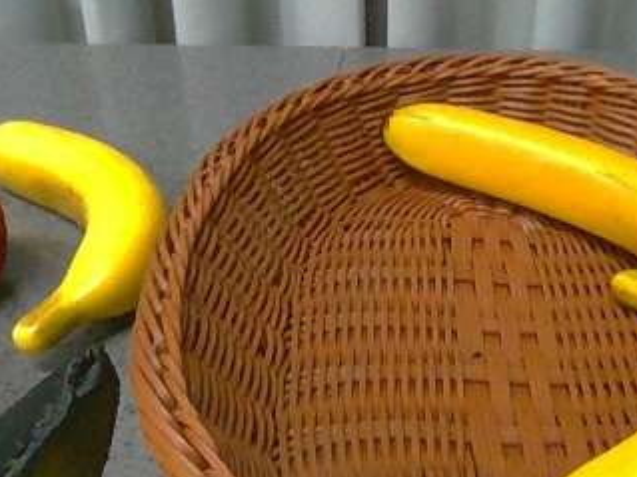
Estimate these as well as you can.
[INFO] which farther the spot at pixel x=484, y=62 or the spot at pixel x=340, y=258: the spot at pixel x=484, y=62
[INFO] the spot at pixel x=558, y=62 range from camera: 410 mm
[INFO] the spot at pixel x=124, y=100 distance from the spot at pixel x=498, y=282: 310 mm
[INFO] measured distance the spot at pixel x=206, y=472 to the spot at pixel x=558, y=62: 300 mm
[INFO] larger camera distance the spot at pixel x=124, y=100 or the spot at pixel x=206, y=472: the spot at pixel x=124, y=100
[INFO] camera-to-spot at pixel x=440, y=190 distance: 406 mm
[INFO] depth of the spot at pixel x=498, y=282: 346 mm
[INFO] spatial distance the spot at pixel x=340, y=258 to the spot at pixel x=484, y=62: 141 mm
